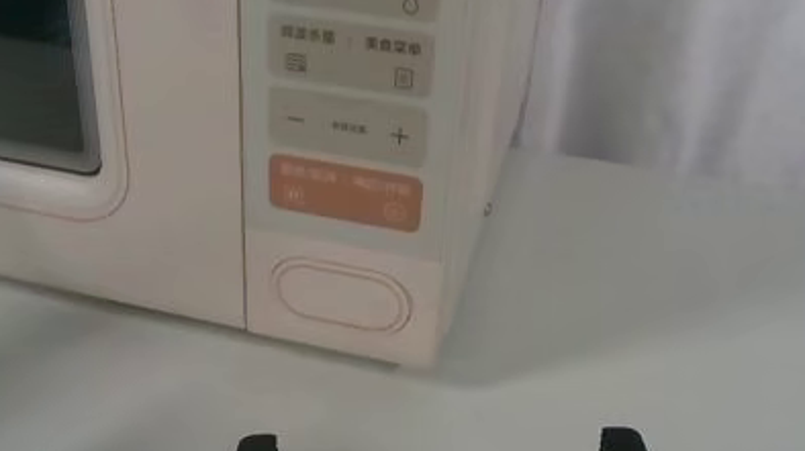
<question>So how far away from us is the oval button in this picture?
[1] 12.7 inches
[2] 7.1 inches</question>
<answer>[1] 12.7 inches</answer>
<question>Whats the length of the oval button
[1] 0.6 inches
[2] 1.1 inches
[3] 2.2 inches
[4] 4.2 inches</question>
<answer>[3] 2.2 inches</answer>
